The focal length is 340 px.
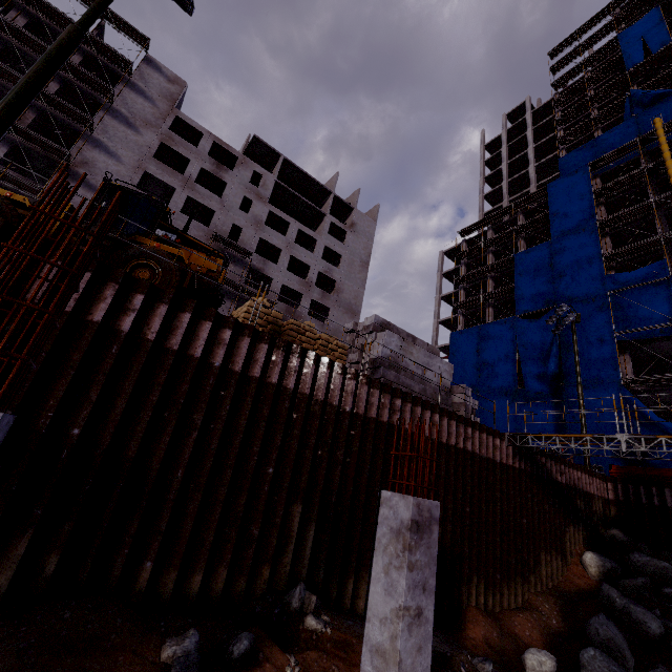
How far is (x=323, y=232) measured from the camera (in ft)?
142

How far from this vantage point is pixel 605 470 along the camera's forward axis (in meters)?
24.9

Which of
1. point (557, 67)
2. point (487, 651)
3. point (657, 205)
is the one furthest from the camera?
point (557, 67)

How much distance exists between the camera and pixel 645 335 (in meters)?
26.5

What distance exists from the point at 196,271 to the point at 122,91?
34.0 meters

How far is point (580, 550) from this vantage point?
1609cm

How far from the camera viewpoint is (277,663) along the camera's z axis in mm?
5312

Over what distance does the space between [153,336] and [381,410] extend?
6822 millimetres

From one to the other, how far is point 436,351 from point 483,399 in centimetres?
2329

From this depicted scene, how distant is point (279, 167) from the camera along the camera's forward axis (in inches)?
1630

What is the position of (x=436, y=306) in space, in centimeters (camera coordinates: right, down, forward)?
(1433, -428, 4803)

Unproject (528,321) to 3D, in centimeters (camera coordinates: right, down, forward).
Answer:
(1941, -143, 3384)

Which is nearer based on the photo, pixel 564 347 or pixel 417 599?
pixel 417 599

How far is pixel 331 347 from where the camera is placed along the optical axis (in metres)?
11.3

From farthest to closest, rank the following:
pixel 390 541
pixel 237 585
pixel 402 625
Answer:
pixel 237 585, pixel 390 541, pixel 402 625

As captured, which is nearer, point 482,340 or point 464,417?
point 464,417

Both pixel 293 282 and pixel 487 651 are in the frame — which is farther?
pixel 293 282

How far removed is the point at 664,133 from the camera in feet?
99.1

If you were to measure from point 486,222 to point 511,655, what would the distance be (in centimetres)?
4591

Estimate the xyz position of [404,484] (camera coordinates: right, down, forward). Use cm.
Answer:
(100, 215, 487)

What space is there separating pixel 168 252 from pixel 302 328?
15.4 feet

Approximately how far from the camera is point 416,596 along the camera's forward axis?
4281 mm

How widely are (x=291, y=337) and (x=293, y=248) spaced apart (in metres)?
31.5
